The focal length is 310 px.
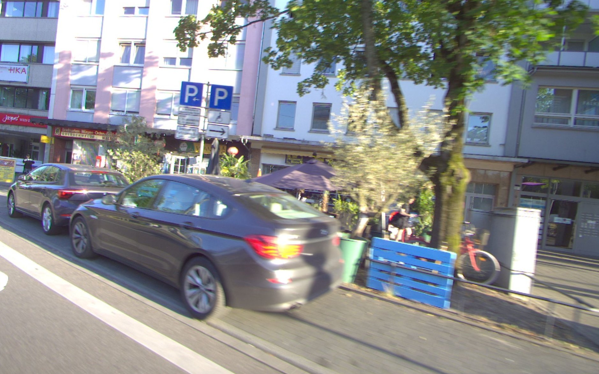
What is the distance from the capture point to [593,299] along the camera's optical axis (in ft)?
21.7

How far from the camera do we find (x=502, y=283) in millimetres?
6002

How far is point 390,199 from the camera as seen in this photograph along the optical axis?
5.21 meters

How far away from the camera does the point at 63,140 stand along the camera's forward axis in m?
21.3

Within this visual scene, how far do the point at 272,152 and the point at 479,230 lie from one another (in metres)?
12.0

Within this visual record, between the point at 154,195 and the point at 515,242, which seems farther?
the point at 515,242

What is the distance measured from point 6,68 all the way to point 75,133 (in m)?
16.3

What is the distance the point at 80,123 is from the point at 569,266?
2602 centimetres

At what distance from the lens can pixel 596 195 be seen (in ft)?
50.9

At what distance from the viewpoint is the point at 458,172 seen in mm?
5512

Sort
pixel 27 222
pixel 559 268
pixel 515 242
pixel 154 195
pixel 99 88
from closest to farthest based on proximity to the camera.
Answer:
pixel 154 195
pixel 515 242
pixel 27 222
pixel 559 268
pixel 99 88

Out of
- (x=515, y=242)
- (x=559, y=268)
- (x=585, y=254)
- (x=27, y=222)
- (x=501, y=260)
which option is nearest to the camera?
(x=515, y=242)

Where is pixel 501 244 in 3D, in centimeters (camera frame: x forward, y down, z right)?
(623, 111, 404)

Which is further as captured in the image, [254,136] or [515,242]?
[254,136]

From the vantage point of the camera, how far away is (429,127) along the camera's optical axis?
14.2 feet

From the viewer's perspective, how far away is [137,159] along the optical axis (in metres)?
8.93

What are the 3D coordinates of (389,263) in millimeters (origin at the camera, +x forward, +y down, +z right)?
(6010, 1420, 1733)

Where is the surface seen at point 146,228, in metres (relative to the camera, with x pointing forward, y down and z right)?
(4.04, 0.52, -1.97)

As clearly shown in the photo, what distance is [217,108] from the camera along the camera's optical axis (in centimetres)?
790

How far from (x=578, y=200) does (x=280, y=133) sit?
1450 centimetres

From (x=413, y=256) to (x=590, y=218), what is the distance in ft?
48.1

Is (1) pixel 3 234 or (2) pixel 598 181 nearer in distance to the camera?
(1) pixel 3 234

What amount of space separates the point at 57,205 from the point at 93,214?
2032mm
